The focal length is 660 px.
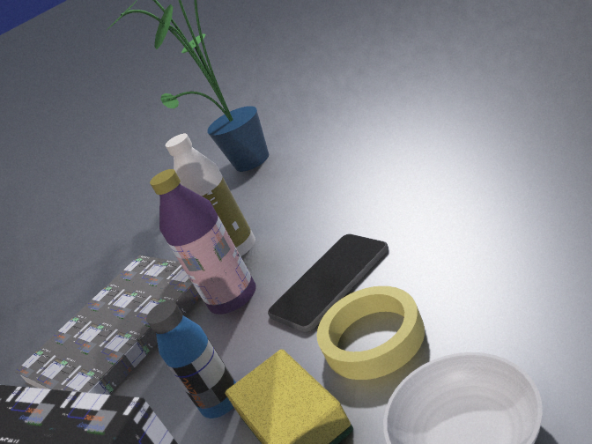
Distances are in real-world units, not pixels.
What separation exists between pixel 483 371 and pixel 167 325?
0.272 m

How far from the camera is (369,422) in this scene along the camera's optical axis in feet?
1.833

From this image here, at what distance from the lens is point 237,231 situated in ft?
2.790

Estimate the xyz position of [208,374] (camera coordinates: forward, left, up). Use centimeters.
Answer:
(61.3, 8.2, -14.2)

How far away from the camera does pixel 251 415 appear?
0.569 m

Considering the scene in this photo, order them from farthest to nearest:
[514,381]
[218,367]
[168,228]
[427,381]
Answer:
[168,228] → [218,367] → [427,381] → [514,381]

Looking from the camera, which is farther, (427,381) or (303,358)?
(303,358)

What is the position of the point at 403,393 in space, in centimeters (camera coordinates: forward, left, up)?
(53.8, -8.8, -14.0)

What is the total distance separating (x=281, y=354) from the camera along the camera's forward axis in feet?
2.027

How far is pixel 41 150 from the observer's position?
5.497 feet

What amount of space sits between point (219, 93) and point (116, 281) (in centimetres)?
33.9

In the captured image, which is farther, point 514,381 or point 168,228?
point 168,228

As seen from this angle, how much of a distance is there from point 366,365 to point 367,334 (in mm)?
62

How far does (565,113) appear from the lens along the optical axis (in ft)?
2.743

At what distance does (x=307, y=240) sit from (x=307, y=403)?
0.305 meters

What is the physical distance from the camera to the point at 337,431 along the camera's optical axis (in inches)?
21.58

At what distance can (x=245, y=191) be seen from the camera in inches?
39.99
